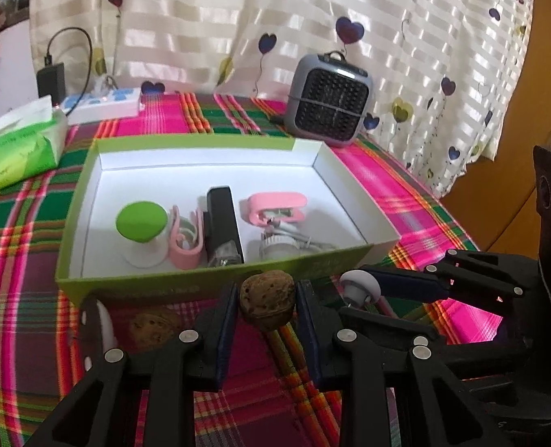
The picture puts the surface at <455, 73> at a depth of 54 centimetres.
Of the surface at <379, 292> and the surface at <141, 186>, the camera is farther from the surface at <141, 186>.
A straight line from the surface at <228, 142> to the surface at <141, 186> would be 9 centimetres long.
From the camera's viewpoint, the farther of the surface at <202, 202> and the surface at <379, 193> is the surface at <379, 193>.
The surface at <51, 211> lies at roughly 15 centimetres from the camera.
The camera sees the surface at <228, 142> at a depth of 23 centimetres.
